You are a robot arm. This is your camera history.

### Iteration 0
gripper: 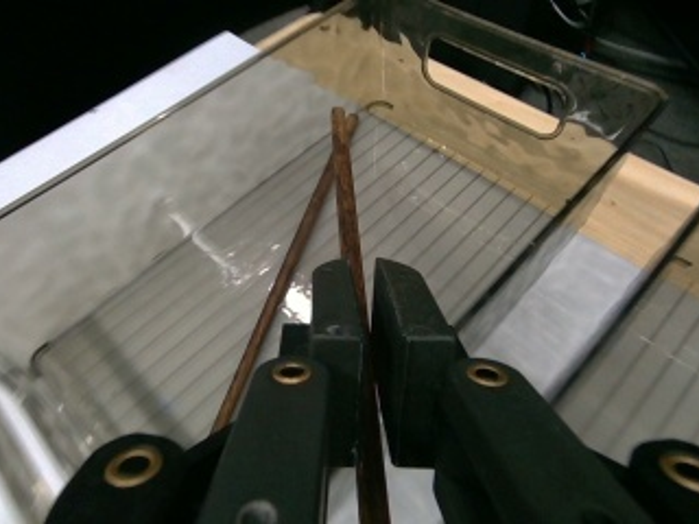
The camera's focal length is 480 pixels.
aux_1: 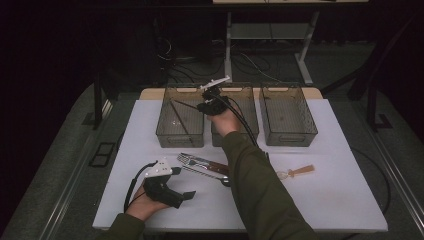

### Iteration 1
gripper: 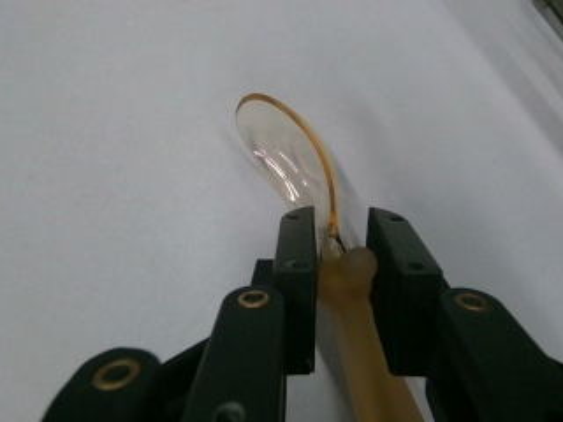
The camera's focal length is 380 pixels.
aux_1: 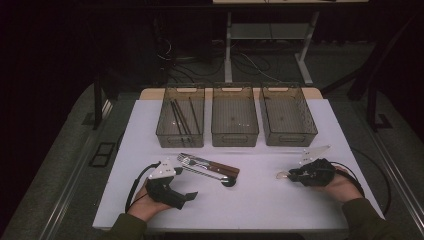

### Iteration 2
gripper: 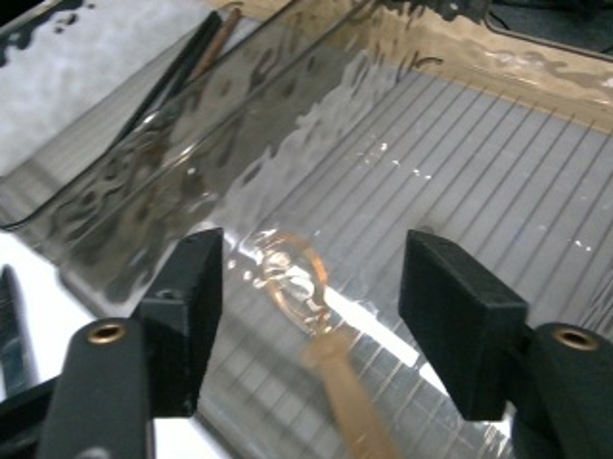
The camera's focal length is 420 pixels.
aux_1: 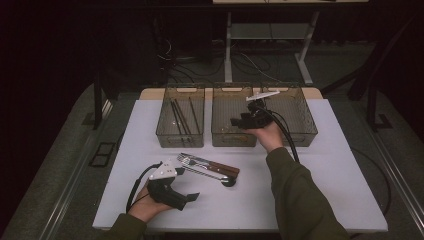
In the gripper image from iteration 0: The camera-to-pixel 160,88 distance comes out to 32.8 centimetres.
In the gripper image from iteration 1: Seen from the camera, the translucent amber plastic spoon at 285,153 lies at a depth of 12.0 centimetres.
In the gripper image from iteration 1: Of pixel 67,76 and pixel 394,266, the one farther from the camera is pixel 67,76.
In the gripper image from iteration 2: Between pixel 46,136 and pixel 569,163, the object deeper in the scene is pixel 46,136.
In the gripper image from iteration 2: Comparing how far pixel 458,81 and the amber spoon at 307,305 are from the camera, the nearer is the amber spoon at 307,305.
